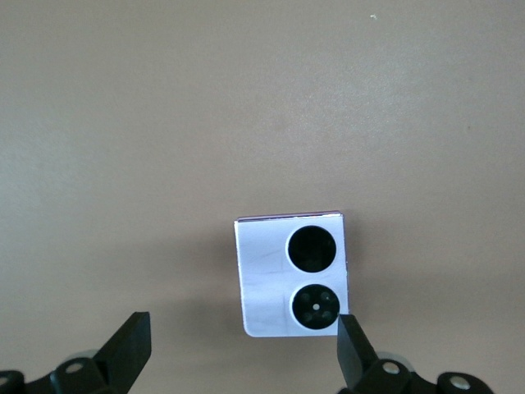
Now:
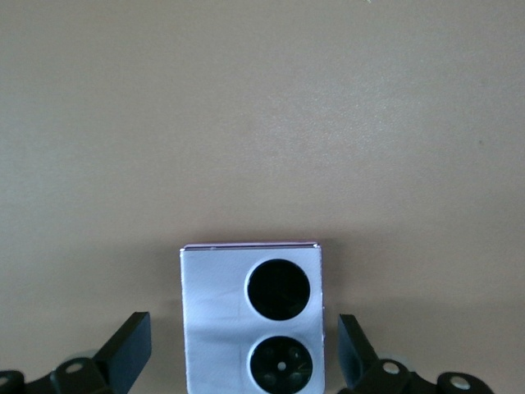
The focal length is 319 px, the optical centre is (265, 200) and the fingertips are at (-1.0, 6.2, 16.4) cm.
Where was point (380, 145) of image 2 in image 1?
[387, 134]
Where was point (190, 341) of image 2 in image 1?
[245, 291]
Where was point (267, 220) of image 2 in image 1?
[299, 197]
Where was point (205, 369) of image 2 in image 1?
[257, 312]
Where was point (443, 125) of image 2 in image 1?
[438, 115]
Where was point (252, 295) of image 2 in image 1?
[291, 254]
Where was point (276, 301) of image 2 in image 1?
[310, 258]
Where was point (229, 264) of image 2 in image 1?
[272, 231]
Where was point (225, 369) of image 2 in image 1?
[273, 311]
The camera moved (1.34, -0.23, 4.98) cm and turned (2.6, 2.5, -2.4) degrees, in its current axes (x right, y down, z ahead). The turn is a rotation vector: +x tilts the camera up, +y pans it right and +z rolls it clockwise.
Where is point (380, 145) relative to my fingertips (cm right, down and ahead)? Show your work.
In image 1: (387, 134)
Lens distortion: small, but the shift is too small to rely on once the turn is undone
Depth ~ 17.2 cm
Right of the camera = (x - centre x) * depth / focal length = (380 - 265) * 17.2 / 319 = 6.2 cm
Down from the camera = (y - centre y) * depth / focal length = (145 - 200) * 17.2 / 319 = -3.0 cm
Offset = (right, down, depth) - fingertips = (6.2, -3.0, 17.2) - (-1.0, 6.2, 16.4) = (7.2, -9.2, 0.8) cm
Between the fingers? no
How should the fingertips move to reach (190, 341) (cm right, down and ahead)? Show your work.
In image 1: (245, 291)
Lens distortion: small
With the camera's turn undone = (245, 291) rotated by (-2.6, -2.5, 2.4) degrees = (226, 306)
Parallax in x = 226 - 190 = 36 px
Pixels from centre = 226 - 265 = -39 px
Depth = (focal length * move right - pixels from centre * move ahead) / parallax = (319 * 1.34 - (-39) * 4.98) / 36 = (427.46 - (-194.22)) / 36 = 621.68 / 36 = 17.3 cm
Right of the camera = (x - centre x) * depth / focal length = (190 - 265) * 17.3 / 319 = -4.1 cm
Down from the camera = (y - centre y) * depth / focal length = (341 - 200) * 17.3 / 319 = 7.6 cm
Offset = (right, down, depth) - fingertips = (-4.1, 7.6, 17.3) - (-1.0, 6.2, 16.4) = (-3.1, 1.4, 0.9) cm
Between the fingers? maybe
